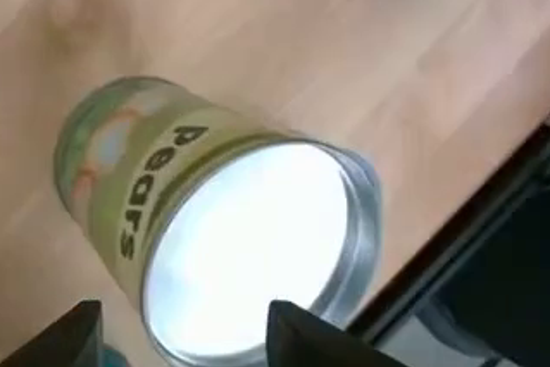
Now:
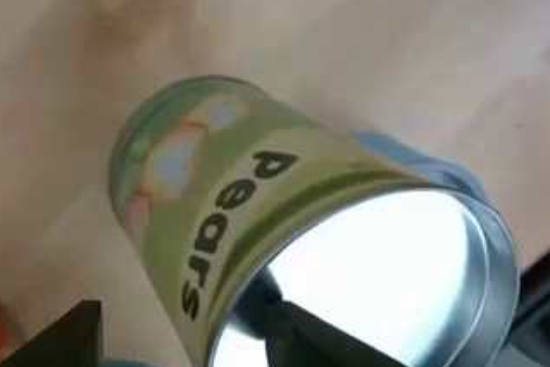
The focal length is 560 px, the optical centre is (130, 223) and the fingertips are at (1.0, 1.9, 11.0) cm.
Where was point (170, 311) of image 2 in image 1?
[111, 266]
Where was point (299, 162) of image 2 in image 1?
[208, 131]
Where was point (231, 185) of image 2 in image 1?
[157, 152]
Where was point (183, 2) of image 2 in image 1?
[123, 17]
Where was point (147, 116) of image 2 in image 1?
[87, 109]
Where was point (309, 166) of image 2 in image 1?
[215, 133]
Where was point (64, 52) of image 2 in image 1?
[21, 62]
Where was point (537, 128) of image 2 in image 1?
[418, 125]
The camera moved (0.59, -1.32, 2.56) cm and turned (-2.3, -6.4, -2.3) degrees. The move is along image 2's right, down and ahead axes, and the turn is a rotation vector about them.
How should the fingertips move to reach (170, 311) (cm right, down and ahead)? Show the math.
Same point in image 1: (111, 266)
Lens distortion: small
With the camera's turn undone = (111, 266) rotated by (2.3, 6.4, 2.3) degrees = (172, 244)
Disparity in y = 244 - 311 = -67 px
Pixels from centre = 244 - 223 = 21 px
Depth = (focal length * move down - pixels from centre * move ahead) / disparity = (560 * (-1.32) - 21 * 2.56) / (-67) = (-739.2 - 53.76) / (-67) = -792.96 / (-67) = 11.8 cm
Right of the camera = (x - centre x) * depth / focal length = (170 - 130) * 11.8 / 560 = 0.8 cm
Down from the camera = (y - centre y) * depth / focal length = (311 - 223) * 11.8 / 560 = 1.9 cm
Offset = (right, down, depth) - fingertips = (0.8, 1.9, 11.8) - (1.0, 1.9, 11.0) = (-0.2, 0.0, 0.8) cm
Between the fingers? maybe
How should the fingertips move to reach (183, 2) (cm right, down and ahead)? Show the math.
Same point in image 1: (123, 17)
Lens distortion: small, but the point shifts too little to triangulate reliably
Estimated depth: about 16.5 cm
Right of the camera = (x - centre x) * depth / focal length = (183 - 130) * 16.5 / 560 = 1.6 cm
Down from the camera = (y - centre y) * depth / focal length = (2 - 223) * 16.5 / 560 = -6.5 cm
Offset = (right, down, depth) - fingertips = (1.6, -6.5, 16.5) - (1.0, 1.9, 11.0) = (0.6, -8.4, 5.5) cm
Between the fingers? no
